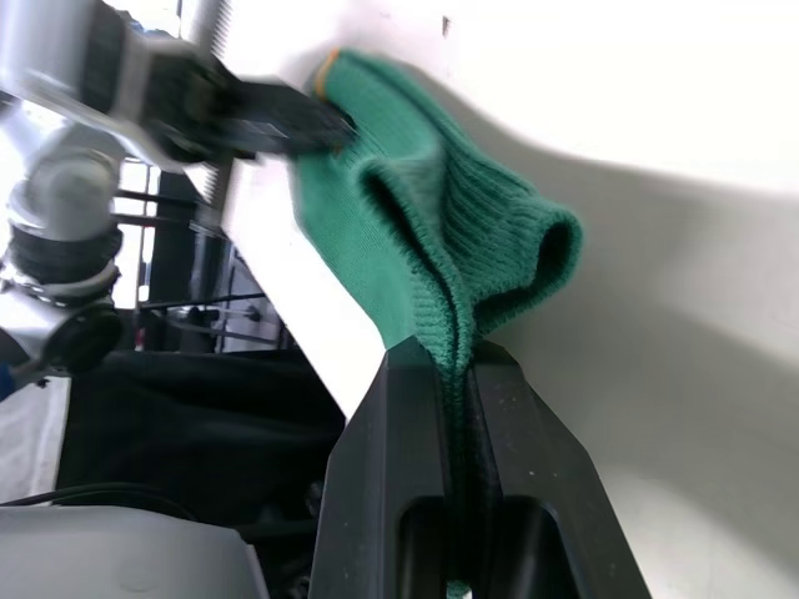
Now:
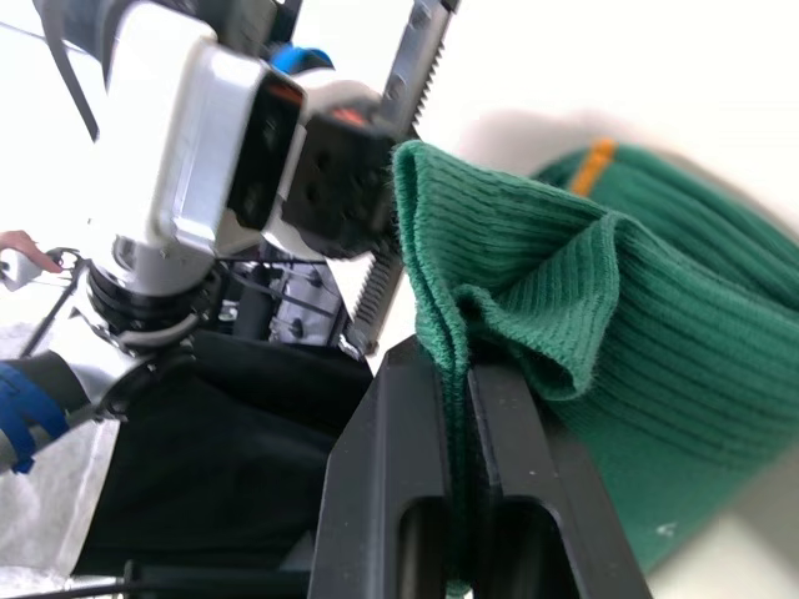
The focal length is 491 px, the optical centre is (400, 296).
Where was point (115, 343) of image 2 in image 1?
[43, 299]
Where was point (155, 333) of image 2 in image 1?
[77, 284]
